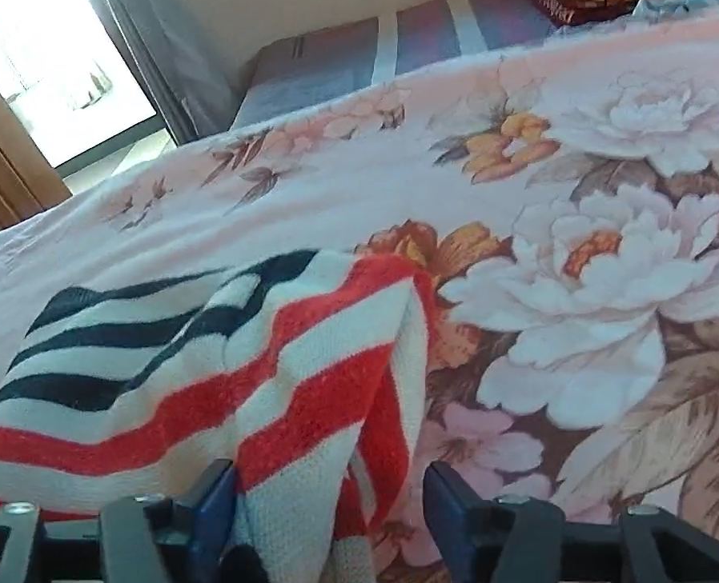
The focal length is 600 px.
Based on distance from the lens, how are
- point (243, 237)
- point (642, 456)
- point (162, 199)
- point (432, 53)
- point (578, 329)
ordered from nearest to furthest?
point (642, 456), point (578, 329), point (243, 237), point (162, 199), point (432, 53)

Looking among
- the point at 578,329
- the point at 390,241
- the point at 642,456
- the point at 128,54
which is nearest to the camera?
the point at 642,456

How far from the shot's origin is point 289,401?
0.148 m

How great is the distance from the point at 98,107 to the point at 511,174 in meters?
3.518

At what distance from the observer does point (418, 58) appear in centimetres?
123.5

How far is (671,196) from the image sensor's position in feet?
0.760

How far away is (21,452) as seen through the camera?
0.195 meters

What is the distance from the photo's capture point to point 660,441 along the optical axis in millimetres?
159

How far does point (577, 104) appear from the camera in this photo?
31.3cm

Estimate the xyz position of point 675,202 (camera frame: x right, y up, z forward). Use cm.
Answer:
(13.5, 4.0, 22.8)

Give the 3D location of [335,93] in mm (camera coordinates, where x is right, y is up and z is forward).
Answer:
(-51, 433, 1250)

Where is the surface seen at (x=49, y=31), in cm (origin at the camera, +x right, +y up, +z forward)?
(-176.2, 153.7, 287.1)

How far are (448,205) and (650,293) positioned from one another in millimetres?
120

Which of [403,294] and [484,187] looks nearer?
[403,294]

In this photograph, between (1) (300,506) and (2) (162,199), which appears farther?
(2) (162,199)

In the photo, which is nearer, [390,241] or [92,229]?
[390,241]

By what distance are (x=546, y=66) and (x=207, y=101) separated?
154.8 cm

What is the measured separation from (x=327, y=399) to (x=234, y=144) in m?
0.335

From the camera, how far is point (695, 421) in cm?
15.9

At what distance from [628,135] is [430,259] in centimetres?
12.5

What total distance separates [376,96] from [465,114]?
0.082 meters

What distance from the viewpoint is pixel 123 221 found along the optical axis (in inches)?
17.25

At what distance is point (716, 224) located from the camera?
0.211 metres
